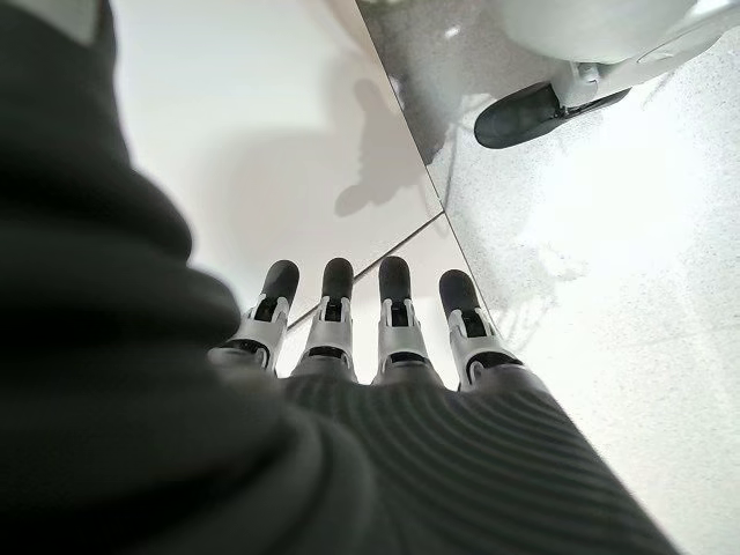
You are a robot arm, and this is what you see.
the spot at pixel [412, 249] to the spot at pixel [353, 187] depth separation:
6 cm
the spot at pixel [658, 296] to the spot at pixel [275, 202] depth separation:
25 cm
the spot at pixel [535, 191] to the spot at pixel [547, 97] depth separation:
7 cm
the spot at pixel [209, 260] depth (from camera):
19 cm
